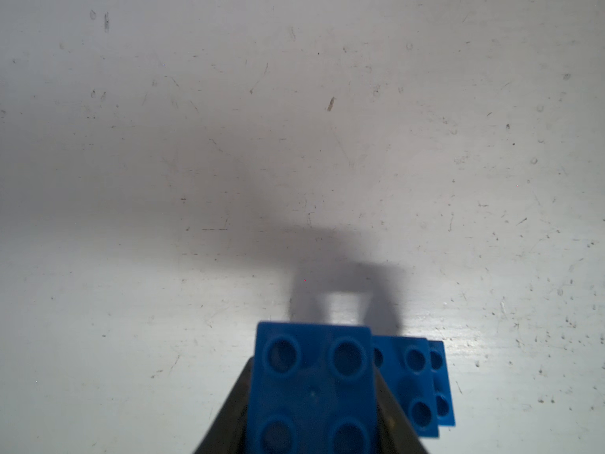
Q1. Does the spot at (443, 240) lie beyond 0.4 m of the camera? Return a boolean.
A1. false

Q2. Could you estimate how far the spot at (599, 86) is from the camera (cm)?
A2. 14.7 cm

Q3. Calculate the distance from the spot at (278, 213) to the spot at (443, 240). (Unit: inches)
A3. 4.0 in

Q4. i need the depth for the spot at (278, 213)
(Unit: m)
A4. 0.171 m

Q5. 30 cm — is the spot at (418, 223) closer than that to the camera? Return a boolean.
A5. true

